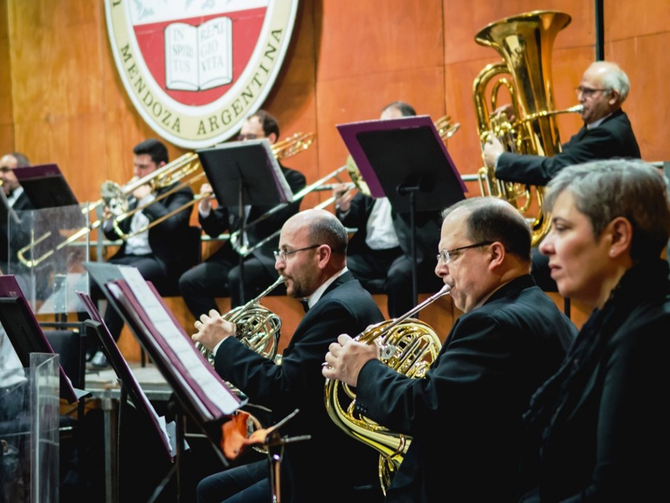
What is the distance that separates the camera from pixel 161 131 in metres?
7.00

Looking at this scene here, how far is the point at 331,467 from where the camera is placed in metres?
2.86

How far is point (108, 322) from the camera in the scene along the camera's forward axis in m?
5.88

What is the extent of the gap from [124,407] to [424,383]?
1.02m

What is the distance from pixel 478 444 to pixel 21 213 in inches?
156

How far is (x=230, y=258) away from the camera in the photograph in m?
5.79

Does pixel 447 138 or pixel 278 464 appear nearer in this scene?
pixel 278 464

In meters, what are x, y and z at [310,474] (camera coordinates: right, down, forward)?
(-0.08, 0.70, 2.83)

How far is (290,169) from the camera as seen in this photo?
5.85m

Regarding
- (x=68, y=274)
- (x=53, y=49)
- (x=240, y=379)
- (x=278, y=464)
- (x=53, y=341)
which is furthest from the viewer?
(x=53, y=49)

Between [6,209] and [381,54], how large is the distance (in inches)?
103

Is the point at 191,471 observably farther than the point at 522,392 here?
Yes

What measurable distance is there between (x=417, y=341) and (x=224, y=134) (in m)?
4.30

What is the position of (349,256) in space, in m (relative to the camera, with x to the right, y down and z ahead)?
(0.09, 0.03, 5.29)

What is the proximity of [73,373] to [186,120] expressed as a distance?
10.5 feet

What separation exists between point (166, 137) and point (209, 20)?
0.95 metres

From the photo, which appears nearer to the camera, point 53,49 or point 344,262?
point 344,262

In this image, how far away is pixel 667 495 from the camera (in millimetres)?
1561

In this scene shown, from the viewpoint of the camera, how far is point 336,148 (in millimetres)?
6328

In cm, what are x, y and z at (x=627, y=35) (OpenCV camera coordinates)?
(166, -123, 511)

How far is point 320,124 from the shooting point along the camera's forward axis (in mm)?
6400

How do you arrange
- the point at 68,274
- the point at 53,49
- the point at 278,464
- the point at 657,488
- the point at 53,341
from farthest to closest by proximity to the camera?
the point at 53,49 > the point at 68,274 > the point at 53,341 > the point at 278,464 > the point at 657,488

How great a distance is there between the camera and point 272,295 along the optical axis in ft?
17.9
